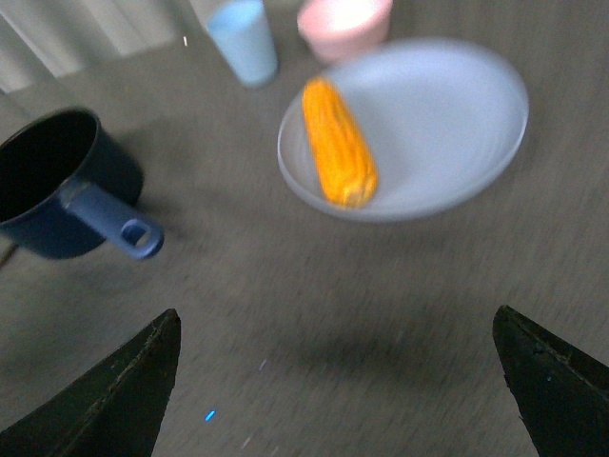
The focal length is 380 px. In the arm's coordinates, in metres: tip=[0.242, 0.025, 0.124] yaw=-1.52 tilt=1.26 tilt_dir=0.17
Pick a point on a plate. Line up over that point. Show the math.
Plate: at (439, 105)
Where the gripper would land: (409, 450)
Offset right in the picture: about 0.079 m
Offset up in the picture: about 0.282 m
Picture right, in the arm's axes = (cos(yaw), sin(yaw)) = (cos(-1.52), sin(-1.52)) = (0.051, -0.999)
Picture up, in the arm's axes = (-sin(yaw), cos(yaw)) = (0.999, 0.051)
Move = offset right * picture right + offset up * picture up = 0.079 * (0.051, -0.999) + 0.282 * (0.999, 0.051) = (0.286, -0.065) m
Goal = tip + move = (0.242, 0.025) + (0.286, -0.065) = (0.528, -0.040) m
Distance to move = sqrt(0.286^2 + (-0.065)^2) = 0.293 m
Lined up before the move (within 0.02 m)? 0.293 >= 0.02, so no
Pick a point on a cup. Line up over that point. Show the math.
Cup: at (238, 28)
Where the gripper would land: (409, 450)
Offset right in the picture: about -0.108 m
Offset up in the picture: about 0.403 m
Picture right, in the arm's axes = (cos(yaw), sin(yaw)) = (cos(-1.52), sin(-1.52)) = (0.051, -0.999)
Picture up, in the arm's axes = (-sin(yaw), cos(yaw)) = (0.999, 0.051)
Move = offset right * picture right + offset up * picture up = -0.108 * (0.051, -0.999) + 0.403 * (0.999, 0.051) = (0.397, 0.128) m
Goal = tip + move = (0.242, 0.025) + (0.397, 0.128) = (0.639, 0.153) m
Distance to move = sqrt(0.397^2 + 0.128^2) = 0.417 m
Lined up before the move (within 0.02 m)? 0.417 >= 0.02, so no
